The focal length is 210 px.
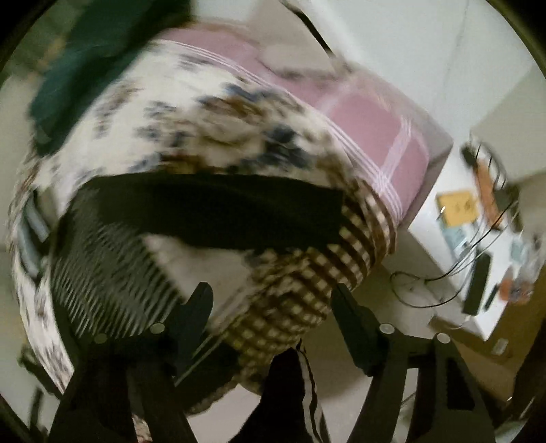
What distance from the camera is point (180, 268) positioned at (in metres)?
0.251

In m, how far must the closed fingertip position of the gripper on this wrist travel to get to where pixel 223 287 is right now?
0.130

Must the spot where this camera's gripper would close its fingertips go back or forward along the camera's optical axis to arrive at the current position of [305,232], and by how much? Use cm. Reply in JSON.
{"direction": "forward", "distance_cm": 10.9}

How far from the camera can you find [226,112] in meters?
0.285

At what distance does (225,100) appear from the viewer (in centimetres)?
28.9

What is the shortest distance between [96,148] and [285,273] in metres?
0.476

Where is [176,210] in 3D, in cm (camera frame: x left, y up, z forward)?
(12.1, 2.0, 25.6)

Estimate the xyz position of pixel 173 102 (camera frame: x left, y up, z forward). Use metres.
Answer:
(0.175, 0.224, 0.306)

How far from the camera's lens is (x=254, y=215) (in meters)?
0.240

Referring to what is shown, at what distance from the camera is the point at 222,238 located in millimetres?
248

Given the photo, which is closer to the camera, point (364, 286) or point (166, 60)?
point (166, 60)

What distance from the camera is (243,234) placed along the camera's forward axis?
24.5 cm

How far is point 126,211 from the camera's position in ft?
0.888

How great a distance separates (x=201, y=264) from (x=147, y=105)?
13.21 inches

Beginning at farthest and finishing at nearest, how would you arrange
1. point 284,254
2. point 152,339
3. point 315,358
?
point 315,358 → point 284,254 → point 152,339

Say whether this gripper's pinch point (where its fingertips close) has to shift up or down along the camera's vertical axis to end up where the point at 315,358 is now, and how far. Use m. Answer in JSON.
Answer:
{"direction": "down", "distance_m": 0.405}

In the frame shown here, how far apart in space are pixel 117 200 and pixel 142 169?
68 mm

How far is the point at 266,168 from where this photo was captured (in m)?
0.262

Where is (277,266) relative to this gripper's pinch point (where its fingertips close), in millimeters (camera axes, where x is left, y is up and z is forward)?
(-7, -11, 112)

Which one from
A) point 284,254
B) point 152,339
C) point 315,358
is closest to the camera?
point 152,339

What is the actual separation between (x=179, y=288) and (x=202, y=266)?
45mm

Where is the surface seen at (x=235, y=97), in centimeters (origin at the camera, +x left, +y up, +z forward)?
(5.5, 20.3, 28.8)

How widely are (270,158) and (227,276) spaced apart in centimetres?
15.7

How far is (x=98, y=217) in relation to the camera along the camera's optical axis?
0.937ft

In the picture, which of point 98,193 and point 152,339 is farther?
point 98,193

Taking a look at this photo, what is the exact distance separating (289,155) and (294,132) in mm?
36

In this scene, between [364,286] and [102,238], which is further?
[364,286]
